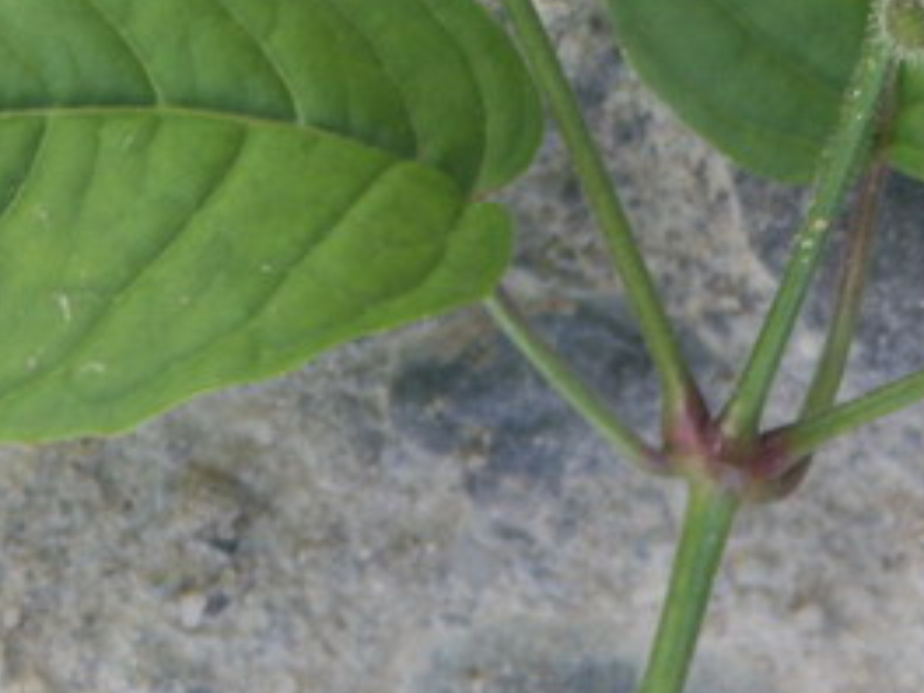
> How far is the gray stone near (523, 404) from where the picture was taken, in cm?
15.5
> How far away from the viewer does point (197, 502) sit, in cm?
15.5
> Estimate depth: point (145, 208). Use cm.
13.7
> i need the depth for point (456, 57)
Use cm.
14.3
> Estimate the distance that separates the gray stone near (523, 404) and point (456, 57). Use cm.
1.9
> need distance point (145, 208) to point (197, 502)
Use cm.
2.3
